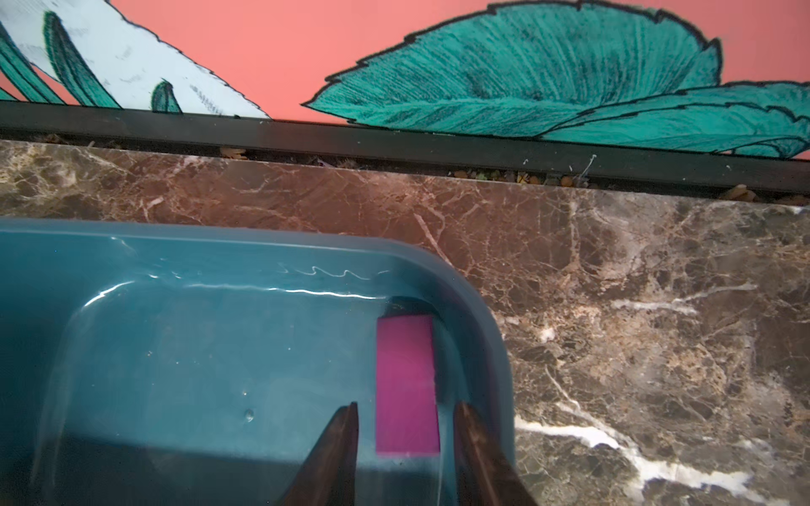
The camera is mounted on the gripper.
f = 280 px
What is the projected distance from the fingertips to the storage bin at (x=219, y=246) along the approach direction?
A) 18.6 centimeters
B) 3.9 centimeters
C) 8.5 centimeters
B)
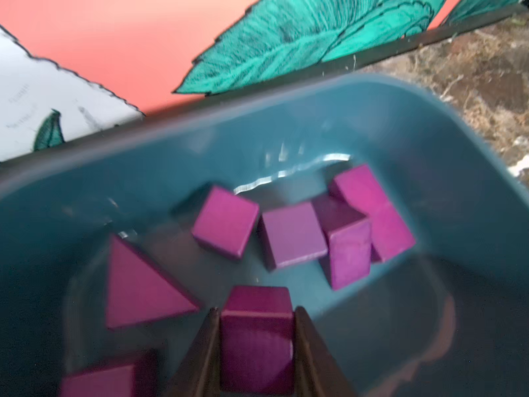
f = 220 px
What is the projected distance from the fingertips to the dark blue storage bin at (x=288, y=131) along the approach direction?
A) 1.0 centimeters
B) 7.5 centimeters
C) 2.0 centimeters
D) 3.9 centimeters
B)
